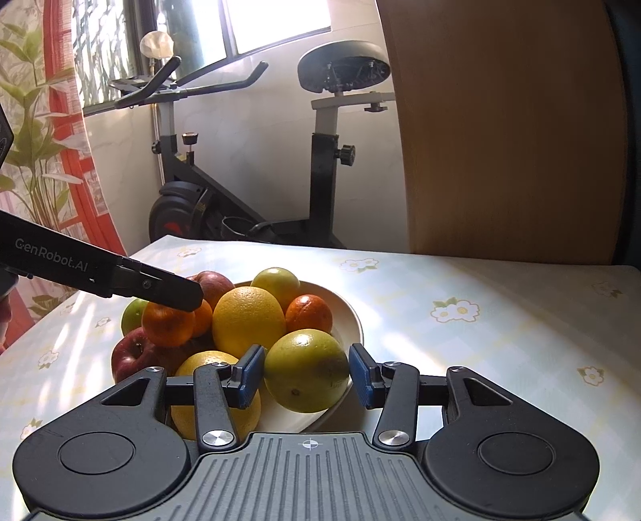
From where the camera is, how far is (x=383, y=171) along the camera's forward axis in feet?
3.032

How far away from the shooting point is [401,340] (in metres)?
0.228

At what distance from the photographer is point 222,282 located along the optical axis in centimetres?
25.1

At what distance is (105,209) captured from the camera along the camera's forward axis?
76.5 centimetres

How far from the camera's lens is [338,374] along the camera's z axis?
12.8cm

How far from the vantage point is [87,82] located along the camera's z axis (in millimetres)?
889

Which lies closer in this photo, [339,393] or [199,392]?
[199,392]

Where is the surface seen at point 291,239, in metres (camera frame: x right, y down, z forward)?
(-0.047, -0.115, 0.850)

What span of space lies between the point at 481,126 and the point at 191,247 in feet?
1.658

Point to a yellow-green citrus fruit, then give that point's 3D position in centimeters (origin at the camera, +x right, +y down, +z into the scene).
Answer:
[307, 371], at (0.0, 3.9, 12.4)

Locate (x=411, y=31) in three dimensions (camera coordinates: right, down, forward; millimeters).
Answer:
(117, -280, 235)

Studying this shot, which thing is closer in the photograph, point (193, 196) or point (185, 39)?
point (193, 196)

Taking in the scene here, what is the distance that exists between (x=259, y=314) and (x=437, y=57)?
1.072 feet

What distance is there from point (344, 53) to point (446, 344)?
54.2cm

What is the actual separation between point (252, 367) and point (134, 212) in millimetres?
1347

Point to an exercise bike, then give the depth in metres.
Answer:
[322, 184], 0.733 metres

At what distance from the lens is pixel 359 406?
0.181 metres

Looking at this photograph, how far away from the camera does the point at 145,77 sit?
0.846 meters
